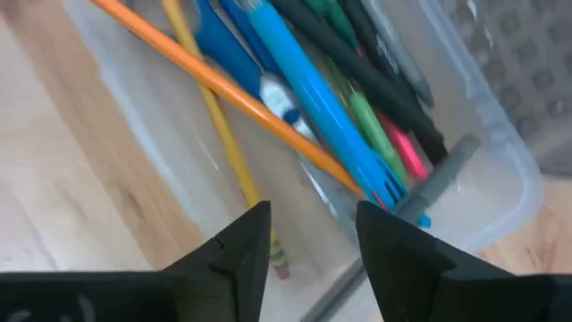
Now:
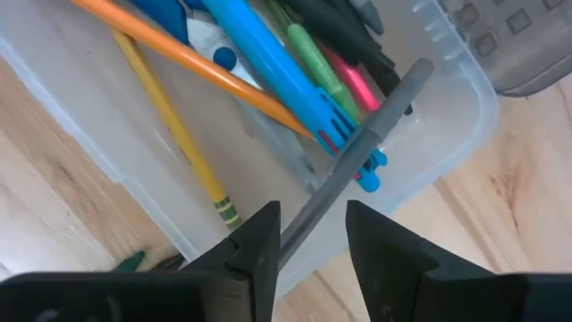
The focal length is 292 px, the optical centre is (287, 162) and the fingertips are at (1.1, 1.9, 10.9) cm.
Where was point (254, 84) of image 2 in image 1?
[314, 141]
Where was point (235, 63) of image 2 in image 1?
[301, 122]
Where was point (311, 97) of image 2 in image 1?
[365, 156]
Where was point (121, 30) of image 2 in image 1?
[206, 86]
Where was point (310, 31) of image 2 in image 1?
[370, 101]
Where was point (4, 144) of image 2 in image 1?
[85, 168]
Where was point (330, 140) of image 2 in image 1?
[381, 200]
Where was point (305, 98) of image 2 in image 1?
[358, 156]
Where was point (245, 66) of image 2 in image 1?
[309, 125]
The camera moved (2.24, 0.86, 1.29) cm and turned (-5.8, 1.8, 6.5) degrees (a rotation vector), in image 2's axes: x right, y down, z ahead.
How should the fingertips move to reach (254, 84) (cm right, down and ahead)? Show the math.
Same point in image 1: (314, 141)
Lens distortion: small
Without the rotation = (314, 141) rotated by (5.8, -1.8, -6.5) degrees = (301, 109)
Shift in x = 301 - 254 = 47 px
Pixels from centre = 301 - 287 = 14 px
Depth = (focal length * move right - pixels from centre * move ahead) / shift = (292 * 2.24 - 14 * 1.29) / 47 = (654.08 - 18.06) / 47 = 636.02 / 47 = 13.5 cm
Right of the camera = (x - centre x) * depth / focal length = (254 - 287) * 13.5 / 292 = -1.5 cm
Down from the camera = (y - centre y) * depth / focal length = (84 - 162) * 13.5 / 292 = -3.6 cm
Offset = (right, down, depth) - fingertips = (-1.5, -3.6, 13.5) - (1.1, 1.9, 10.9) = (-2.6, -5.5, 2.6) cm
Between the fingers? no
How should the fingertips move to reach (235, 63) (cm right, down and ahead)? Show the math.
Same point in image 1: (301, 122)
Lens distortion: small
Without the rotation = (301, 122) rotated by (5.8, -1.8, -6.5) degrees = (286, 91)
Shift in x = 286 - 235 = 51 px
Pixels from centre = 286 - 287 = -1 px
Depth = (focal length * move right - pixels from centre * move ahead) / shift = (292 * 2.24 - (-1) * 1.29) / 51 = (654.08 - (-1.29)) / 51 = 655.37 / 51 = 12.9 cm
Right of the camera = (x - centre x) * depth / focal length = (235 - 287) * 12.9 / 292 = -2.3 cm
Down from the camera = (y - centre y) * depth / focal length = (63 - 162) * 12.9 / 292 = -4.4 cm
Offset = (right, down, depth) - fingertips = (-2.3, -4.4, 12.9) - (1.1, 1.9, 10.9) = (-3.4, -6.3, 2.0) cm
Between the fingers? no
